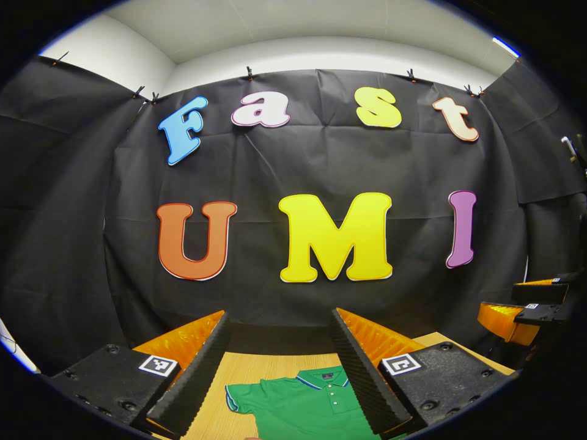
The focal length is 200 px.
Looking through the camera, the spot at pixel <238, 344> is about 46.4 cm away.
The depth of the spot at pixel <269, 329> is 47.2 cm.
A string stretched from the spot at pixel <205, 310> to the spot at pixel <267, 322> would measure 18.8 cm.
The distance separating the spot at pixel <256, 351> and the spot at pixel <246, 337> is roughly 6.9 cm.
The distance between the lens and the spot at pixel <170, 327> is 46.6 cm.
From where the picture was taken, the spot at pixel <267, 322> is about 47.5 cm away.
